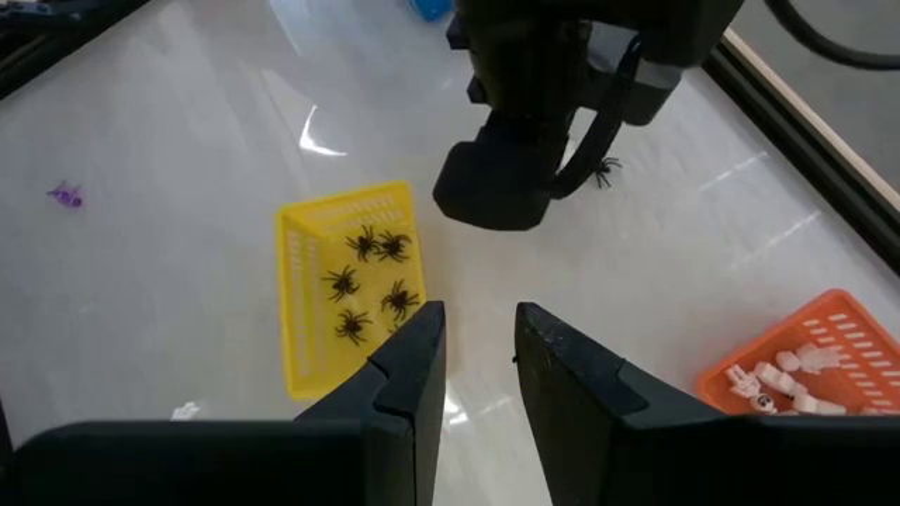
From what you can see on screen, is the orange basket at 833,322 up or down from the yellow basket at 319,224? Down
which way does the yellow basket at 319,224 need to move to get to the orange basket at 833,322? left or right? Right
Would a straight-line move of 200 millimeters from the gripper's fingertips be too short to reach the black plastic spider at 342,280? Yes
